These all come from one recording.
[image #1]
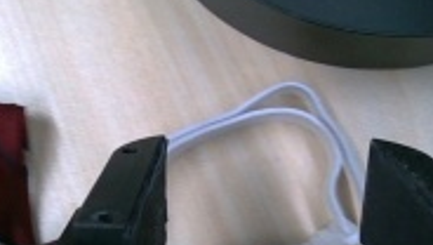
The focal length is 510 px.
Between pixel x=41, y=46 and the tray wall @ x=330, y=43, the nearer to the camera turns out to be the tray wall @ x=330, y=43.
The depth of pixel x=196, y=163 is 147 mm.
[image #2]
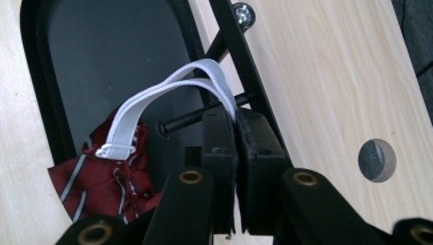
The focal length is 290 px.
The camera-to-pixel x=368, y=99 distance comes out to 344 mm.
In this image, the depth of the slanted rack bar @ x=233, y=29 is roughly 114 mm.
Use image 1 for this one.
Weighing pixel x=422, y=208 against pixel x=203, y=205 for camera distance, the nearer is pixel x=422, y=208.
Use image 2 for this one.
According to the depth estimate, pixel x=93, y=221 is 57 mm from the camera.
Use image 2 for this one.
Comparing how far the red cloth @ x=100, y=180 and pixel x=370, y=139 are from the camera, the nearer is the red cloth @ x=100, y=180.
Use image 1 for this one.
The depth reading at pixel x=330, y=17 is 149 mm.
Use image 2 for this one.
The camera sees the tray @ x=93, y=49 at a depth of 280 mm.
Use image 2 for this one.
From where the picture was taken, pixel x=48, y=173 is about 270 mm away.
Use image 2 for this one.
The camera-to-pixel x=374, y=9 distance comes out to 352 mm.
